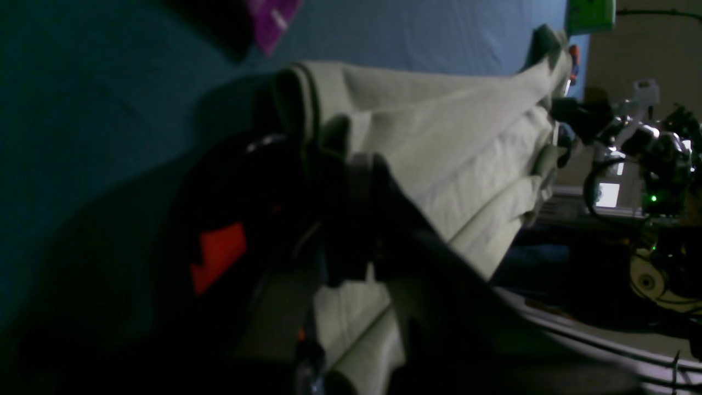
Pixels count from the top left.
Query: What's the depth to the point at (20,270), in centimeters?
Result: Depth: 6.2 cm.
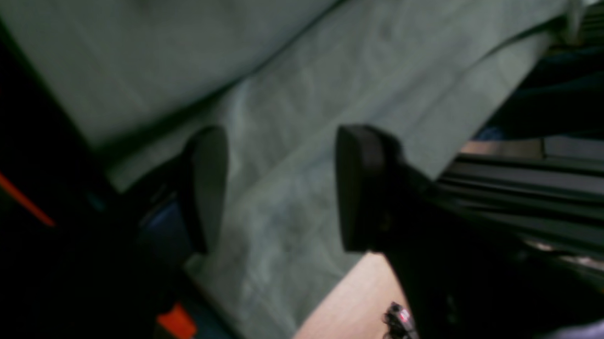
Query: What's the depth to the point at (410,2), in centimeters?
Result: Depth: 20.3 cm.
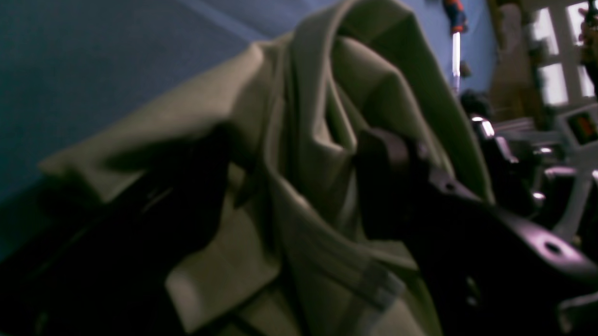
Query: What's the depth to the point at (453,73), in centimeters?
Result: Depth: 44.0 cm.
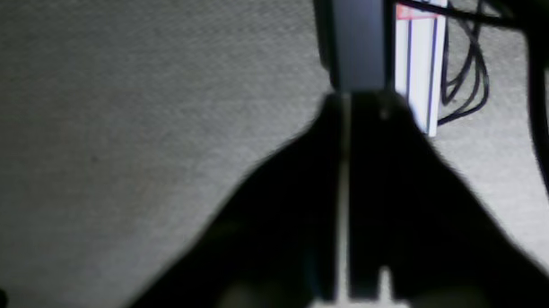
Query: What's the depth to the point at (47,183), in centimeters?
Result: Depth: 84.0 cm.
